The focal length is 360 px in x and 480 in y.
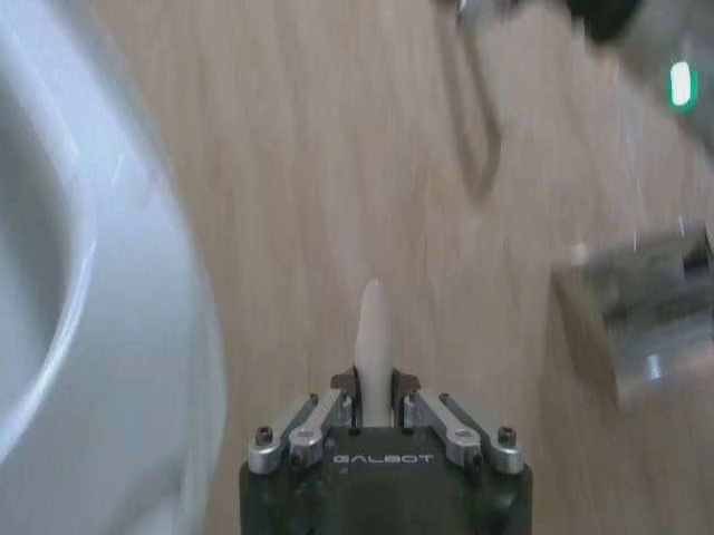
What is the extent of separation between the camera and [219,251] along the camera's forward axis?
606 millimetres

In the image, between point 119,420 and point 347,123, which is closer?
point 119,420

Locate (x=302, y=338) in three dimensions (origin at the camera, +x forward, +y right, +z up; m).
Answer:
(0.584, -0.094, -0.078)

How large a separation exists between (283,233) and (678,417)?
23.05 inches

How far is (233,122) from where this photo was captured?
600mm

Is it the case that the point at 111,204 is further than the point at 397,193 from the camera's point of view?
No

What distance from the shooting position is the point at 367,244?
0.56 metres

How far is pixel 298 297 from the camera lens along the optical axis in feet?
1.92

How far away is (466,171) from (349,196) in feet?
0.58

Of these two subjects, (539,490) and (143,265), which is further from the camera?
(539,490)

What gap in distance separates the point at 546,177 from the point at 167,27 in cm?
64.2

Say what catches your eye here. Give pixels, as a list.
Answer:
- white curve (67, 278)

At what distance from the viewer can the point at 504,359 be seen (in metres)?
0.52

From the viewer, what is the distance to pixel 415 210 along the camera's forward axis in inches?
21.55

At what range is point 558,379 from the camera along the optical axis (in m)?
0.51

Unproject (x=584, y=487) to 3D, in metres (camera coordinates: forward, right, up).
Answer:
(0.495, 0.305, -0.220)

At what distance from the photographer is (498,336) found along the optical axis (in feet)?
1.72

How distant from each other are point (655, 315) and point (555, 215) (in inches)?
6.06
